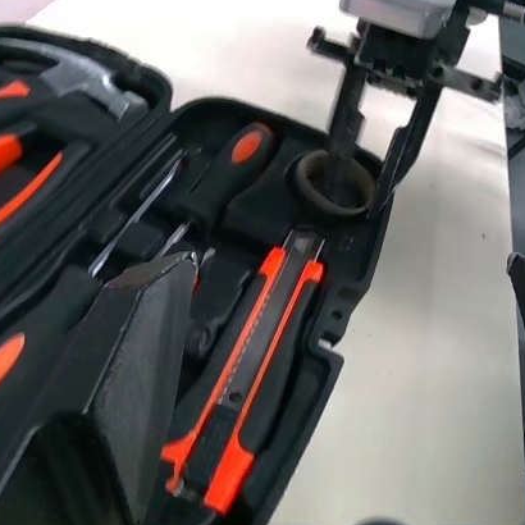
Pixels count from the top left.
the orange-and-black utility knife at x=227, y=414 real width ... 3.3 centimeters
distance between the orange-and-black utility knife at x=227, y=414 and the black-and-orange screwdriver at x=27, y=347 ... 8.0 centimeters
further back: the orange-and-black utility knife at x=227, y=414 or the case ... the case
